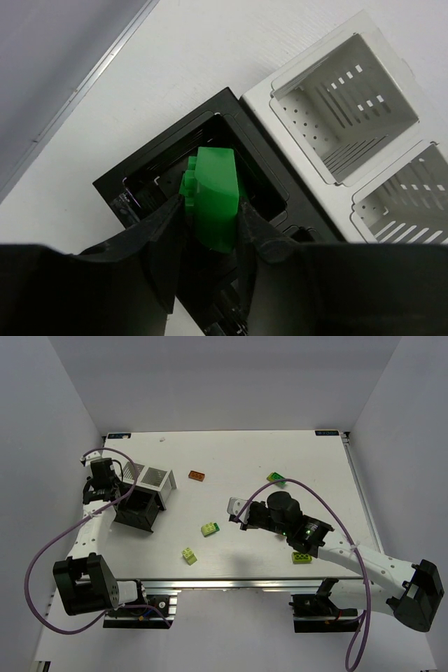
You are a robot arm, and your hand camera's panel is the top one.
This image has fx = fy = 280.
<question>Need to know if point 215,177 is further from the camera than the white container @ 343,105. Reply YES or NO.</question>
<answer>NO.</answer>
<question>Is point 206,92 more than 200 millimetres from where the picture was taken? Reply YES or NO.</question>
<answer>YES.</answer>
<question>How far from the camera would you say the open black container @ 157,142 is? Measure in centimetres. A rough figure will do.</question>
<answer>Looks like 17 centimetres.</answer>
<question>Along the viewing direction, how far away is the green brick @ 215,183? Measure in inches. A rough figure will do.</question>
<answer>Depth: 5 inches.</answer>
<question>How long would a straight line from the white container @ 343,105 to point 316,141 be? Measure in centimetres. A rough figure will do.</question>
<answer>It comes to 5 centimetres.</answer>
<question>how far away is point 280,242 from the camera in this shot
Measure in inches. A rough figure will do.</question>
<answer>3 inches, roughly.</answer>
